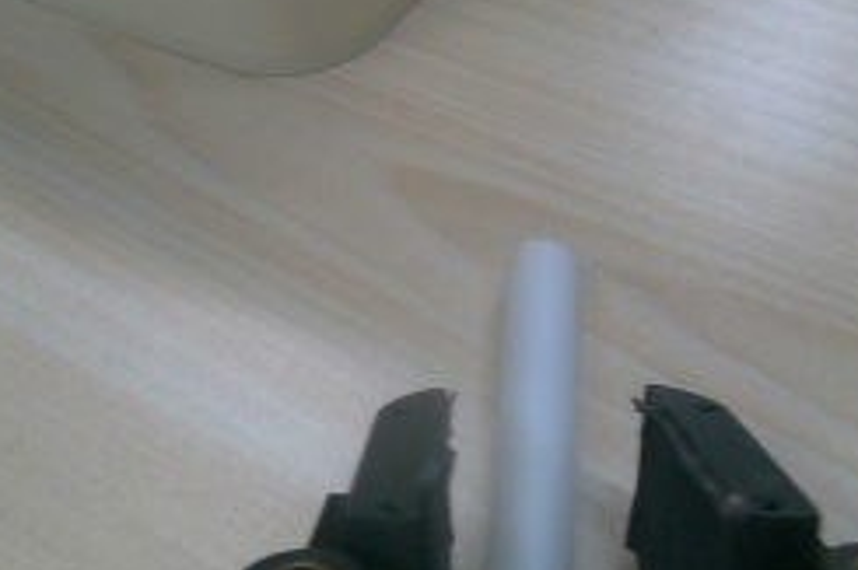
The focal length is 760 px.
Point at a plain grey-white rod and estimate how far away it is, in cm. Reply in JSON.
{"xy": [530, 463], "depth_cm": 12.2}
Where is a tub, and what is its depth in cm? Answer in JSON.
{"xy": [260, 19], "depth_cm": 15.6}
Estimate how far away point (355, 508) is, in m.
0.074
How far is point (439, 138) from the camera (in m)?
0.160
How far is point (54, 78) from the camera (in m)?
0.171
